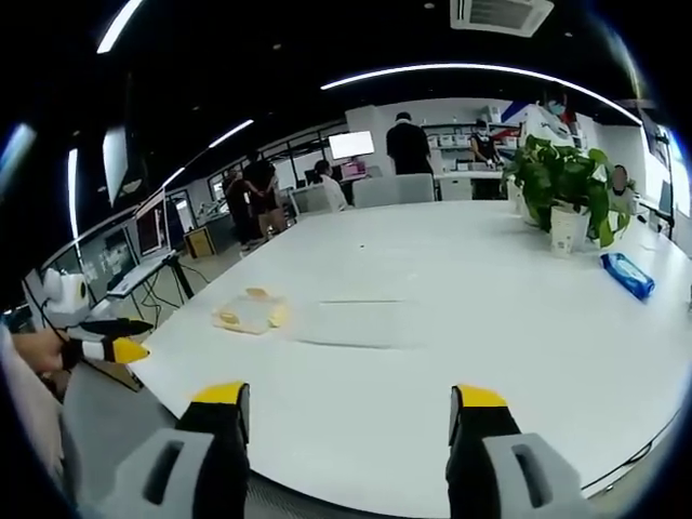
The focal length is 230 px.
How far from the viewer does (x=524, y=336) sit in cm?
23.7

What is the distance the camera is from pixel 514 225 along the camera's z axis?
0.60m

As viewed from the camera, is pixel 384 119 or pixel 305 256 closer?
pixel 305 256

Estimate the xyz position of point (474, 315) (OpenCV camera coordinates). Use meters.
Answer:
(0.193, 0.058, 0.307)

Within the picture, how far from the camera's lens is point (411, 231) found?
0.70m

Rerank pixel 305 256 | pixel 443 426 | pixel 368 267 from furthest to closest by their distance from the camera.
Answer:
pixel 305 256 > pixel 368 267 > pixel 443 426

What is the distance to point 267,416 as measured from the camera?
0.23 m

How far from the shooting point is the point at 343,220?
1063mm

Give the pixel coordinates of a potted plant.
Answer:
(563,195)

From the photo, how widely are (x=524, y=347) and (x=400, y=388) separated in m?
0.18

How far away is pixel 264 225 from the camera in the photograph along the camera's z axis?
3.83 meters

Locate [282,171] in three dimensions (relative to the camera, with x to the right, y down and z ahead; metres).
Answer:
(-1.654, -2.701, 5.186)

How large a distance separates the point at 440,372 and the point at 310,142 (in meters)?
5.91

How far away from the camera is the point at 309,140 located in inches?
192.11

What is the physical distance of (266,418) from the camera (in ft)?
0.73

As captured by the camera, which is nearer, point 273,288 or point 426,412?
point 426,412

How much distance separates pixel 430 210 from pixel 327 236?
0.48 metres

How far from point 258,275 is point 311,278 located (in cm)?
20.8
